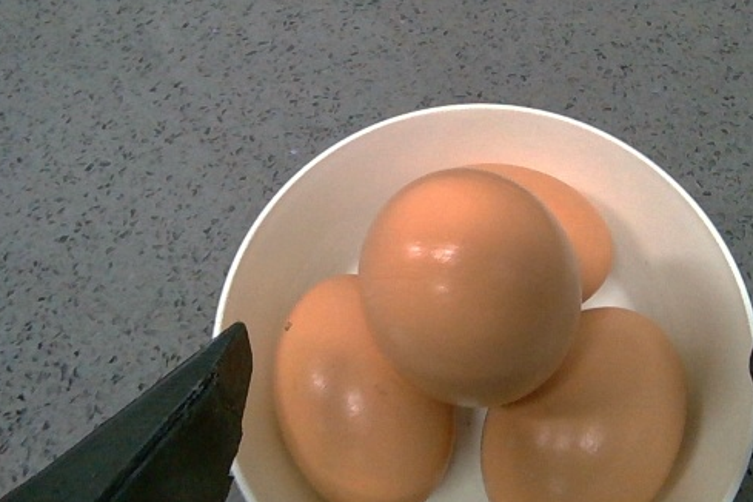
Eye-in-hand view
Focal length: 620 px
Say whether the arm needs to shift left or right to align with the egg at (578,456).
It's right for the egg at (578,456).
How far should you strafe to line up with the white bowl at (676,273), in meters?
My estimate is 0.048 m to the right.
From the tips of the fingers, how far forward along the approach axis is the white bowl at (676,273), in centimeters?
4.2 cm along the approach axis.
